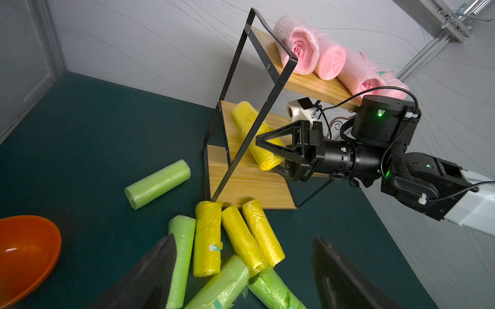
Tell me whether the outermost yellow roll at (253, 213) is left or right of the end effector.
right
How far away along the pointing direction is the light green roll at (145, 190) from the gripper fingertips? (Unit: cm)
about 22.7 centimetres
How much lateral travel brings the tool tip in line with the light green roll at (145, 190)? (Unit: cm)
left: 21.0 centimetres
the depth at the outermost yellow roll at (253, 213)? (Unit: cm)
about 42.2 centimetres
